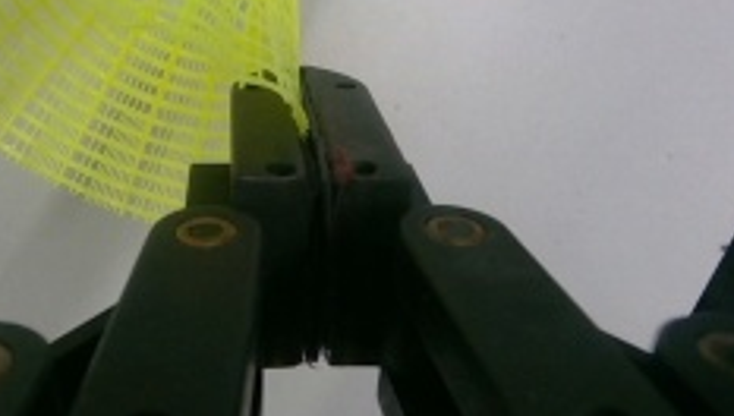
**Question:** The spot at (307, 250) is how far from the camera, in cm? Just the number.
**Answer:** 8.5

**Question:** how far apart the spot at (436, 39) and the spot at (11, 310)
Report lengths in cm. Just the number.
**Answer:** 11.8

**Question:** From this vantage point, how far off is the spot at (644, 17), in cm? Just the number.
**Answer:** 18.3

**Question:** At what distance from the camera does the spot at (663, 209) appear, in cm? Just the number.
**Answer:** 19.2

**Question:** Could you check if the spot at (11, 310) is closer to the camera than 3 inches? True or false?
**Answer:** False.

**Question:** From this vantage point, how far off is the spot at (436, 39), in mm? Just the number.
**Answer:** 167

